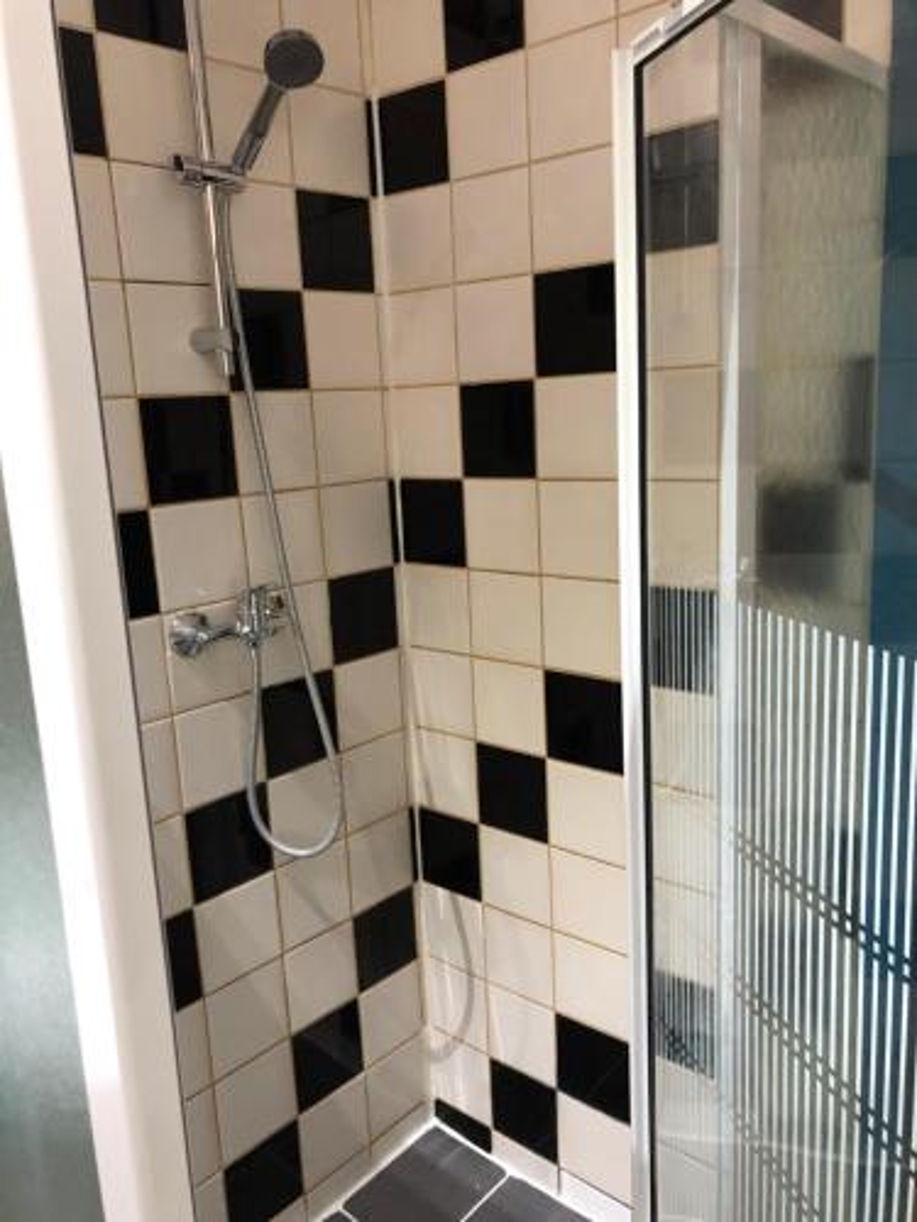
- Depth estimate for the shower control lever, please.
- Roughly 2.02 m.
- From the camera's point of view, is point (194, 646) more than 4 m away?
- No.
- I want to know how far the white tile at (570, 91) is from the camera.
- Roughly 1.93 m.
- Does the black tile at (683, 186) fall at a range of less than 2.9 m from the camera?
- Yes.
